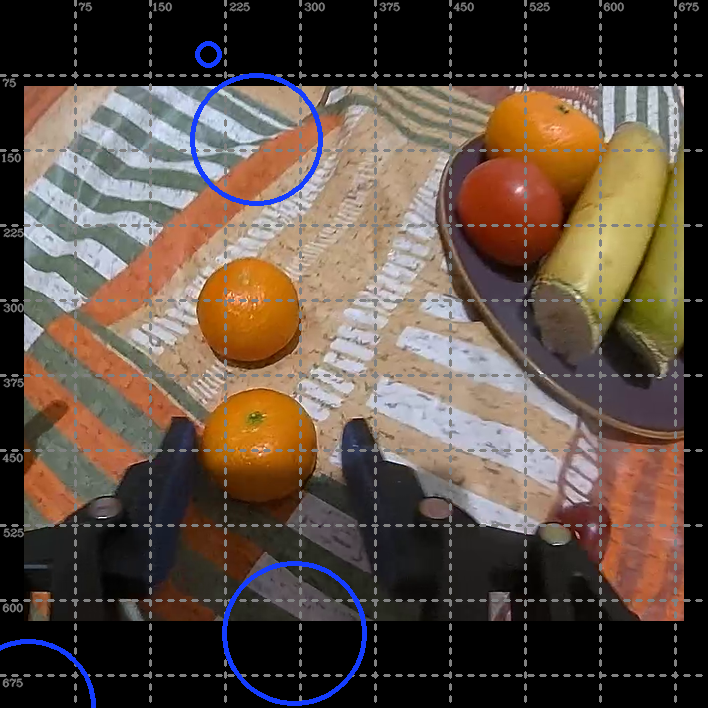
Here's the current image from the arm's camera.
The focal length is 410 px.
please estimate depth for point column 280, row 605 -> 10.1 cm
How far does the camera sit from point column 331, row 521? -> 11.8 cm
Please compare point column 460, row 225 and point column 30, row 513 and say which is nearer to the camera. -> point column 30, row 513
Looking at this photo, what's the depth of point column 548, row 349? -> 14.8 cm
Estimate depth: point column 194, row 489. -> 11.6 cm
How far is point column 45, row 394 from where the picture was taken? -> 11.6 cm
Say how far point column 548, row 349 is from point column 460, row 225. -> 6.5 cm
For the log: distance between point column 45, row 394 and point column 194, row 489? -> 6.5 cm
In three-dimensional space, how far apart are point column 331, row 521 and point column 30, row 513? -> 9.5 cm
